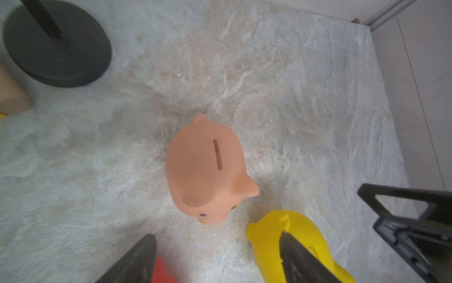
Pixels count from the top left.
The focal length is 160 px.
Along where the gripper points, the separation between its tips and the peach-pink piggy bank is 69 millimeters.
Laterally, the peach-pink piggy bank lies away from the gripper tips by 8 millimeters to the left.
